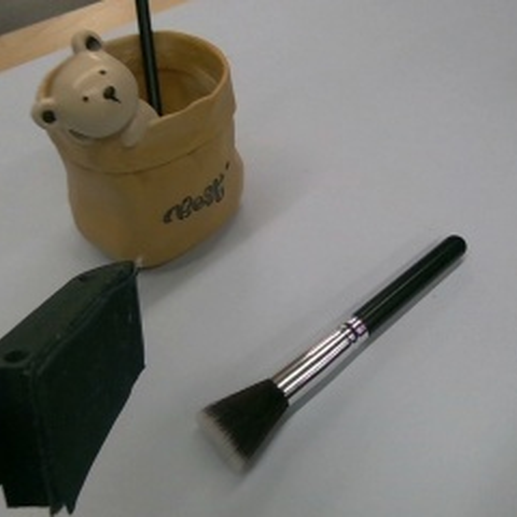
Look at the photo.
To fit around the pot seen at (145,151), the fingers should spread 7 centimeters.
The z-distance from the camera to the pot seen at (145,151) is 18 centimeters.
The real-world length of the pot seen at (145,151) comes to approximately 10 centimeters.
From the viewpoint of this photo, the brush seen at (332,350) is 19 centimeters away.
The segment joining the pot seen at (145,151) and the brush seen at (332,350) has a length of 11 centimeters.
